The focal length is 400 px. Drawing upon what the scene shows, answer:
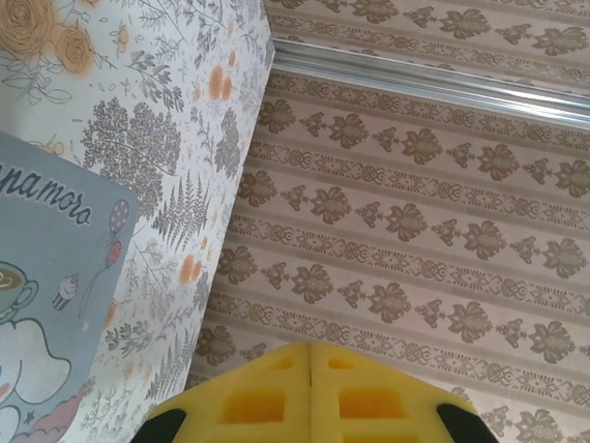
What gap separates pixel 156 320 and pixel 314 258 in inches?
12.07

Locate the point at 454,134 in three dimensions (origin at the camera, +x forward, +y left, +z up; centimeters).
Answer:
(71.5, -28.8, 15.8)

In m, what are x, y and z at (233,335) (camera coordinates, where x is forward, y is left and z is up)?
(0.695, 0.105, -0.195)

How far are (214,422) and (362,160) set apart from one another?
2.258 ft

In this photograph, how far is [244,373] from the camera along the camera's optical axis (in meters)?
0.076

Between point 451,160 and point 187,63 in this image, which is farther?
point 451,160

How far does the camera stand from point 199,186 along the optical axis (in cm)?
50.7

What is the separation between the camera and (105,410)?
1.307 ft

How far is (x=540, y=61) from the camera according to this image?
61.1 cm

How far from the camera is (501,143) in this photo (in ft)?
2.313

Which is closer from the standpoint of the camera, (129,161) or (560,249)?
(129,161)

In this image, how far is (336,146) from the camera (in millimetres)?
731

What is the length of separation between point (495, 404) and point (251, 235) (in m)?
0.490

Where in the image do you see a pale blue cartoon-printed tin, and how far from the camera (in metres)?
(30, 307), 0.156 metres

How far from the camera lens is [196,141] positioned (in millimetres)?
463

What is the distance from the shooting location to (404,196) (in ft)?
2.319

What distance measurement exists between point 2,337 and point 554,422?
0.765 metres

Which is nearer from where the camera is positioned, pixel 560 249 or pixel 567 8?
pixel 567 8
